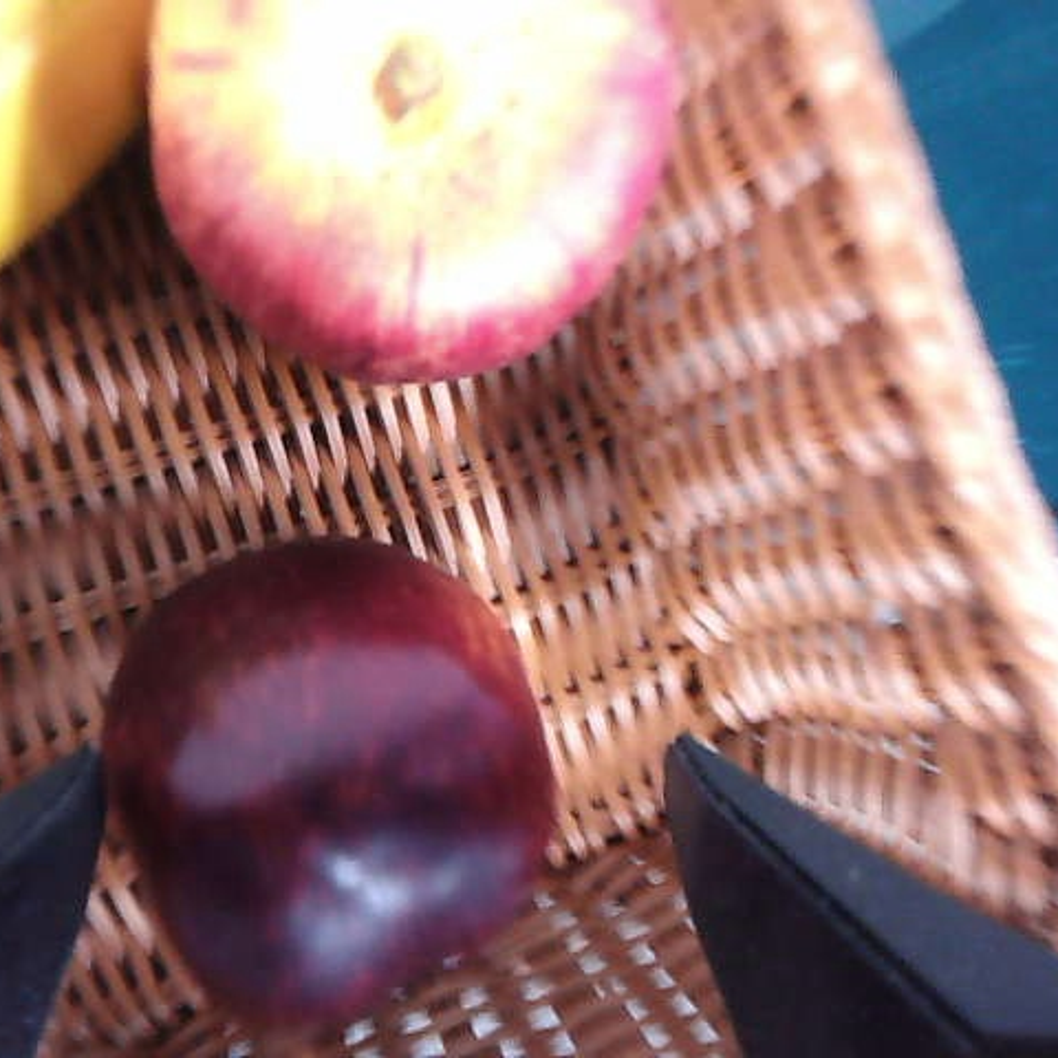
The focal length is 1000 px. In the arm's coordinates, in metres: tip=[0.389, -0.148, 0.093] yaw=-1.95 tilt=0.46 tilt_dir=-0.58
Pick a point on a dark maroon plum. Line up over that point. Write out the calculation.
Dark maroon plum: at (331, 807)
Spot straight below the gripper: (397, 770)
Offset right in the picture ≈ -0.008 m
Offset up in the picture ≈ -0.003 m
Picture right, in the arm's axes = (cos(yaw), sin(yaw)) = (cos(-1.95), sin(-1.95)) = (-0.370, -0.929)
Picture up, in the arm's axes = (-sin(yaw), cos(yaw)) = (0.929, -0.370)
Move = offset right · picture right + offset up · picture up = -0.008 · (-0.370, -0.929) + (-0.003) · (0.929, -0.370) = (0.000, 0.009) m
Goal = tip + move = (0.389, -0.148) + (0.000, 0.009) = (0.389, -0.139) m
Distance to move = √(0.000² + 0.009²) = 0.009 m
Lined up before moving (within 0.02 m)? 0.009 < 0.02, so yes
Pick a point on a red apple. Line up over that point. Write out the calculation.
Red apple: at (404, 177)
Spot straight below the gripper: (397, 770)
Offset right in the picture ≈ 0.000 m
Offset up in the picture ≈ 0.070 m
Picture right, in the arm's axes = (cos(yaw), sin(yaw)) = (cos(-1.95), sin(-1.95)) = (-0.370, -0.929)
Picture up, in the arm's axes = (-sin(yaw), cos(yaw)) = (0.929, -0.370)
Move = offset right · picture right + offset up · picture up = 0.000 · (-0.370, -0.929) + 0.070 · (0.929, -0.370) = (0.065, -0.026) m
Goal = tip + move = (0.389, -0.148) + (0.065, -0.026) = (0.454, -0.174) m
Distance to move = √(0.065² + (-0.026)²) = 0.070 m
Lined up before moving (within 0.02 m)? 0.070 ≥ 0.02, so no
